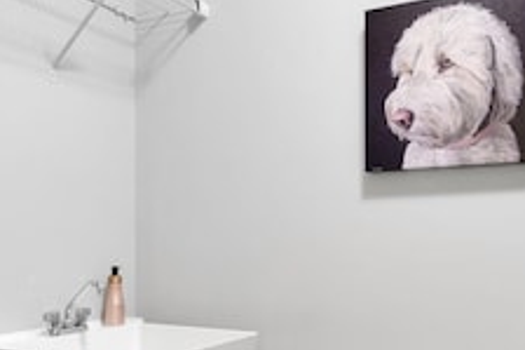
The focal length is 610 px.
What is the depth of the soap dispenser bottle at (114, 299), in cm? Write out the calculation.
Endpoints: (116, 264), (112, 326)
Real size ≈ 20.6 cm
Size in the image = √((116 - 112)² + (326 - 264)²) = 62 px
Depth = focal length · real size / size in the image = 610 · 20.6 / 62 = 202.7 cm
